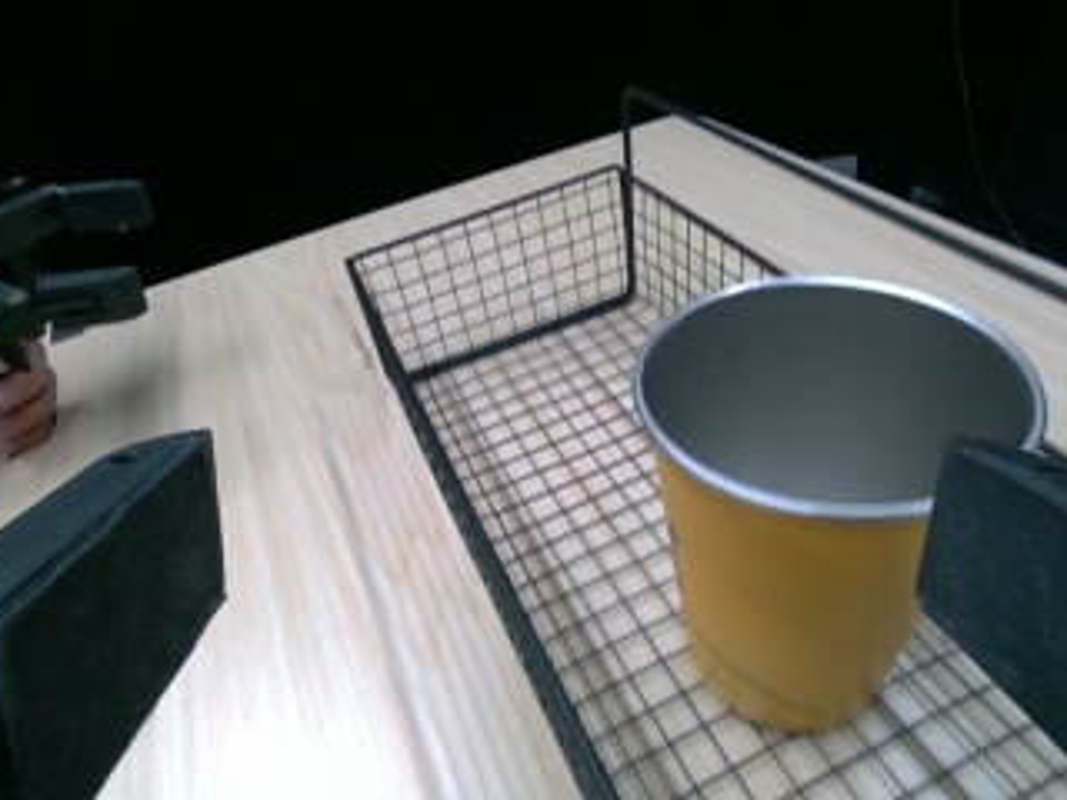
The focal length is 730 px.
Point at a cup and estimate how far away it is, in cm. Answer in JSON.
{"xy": [811, 378], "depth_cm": 21.4}
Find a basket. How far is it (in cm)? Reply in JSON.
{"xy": [515, 298], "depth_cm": 43.2}
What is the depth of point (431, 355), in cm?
40.2
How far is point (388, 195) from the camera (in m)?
1.133
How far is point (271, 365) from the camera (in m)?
0.421
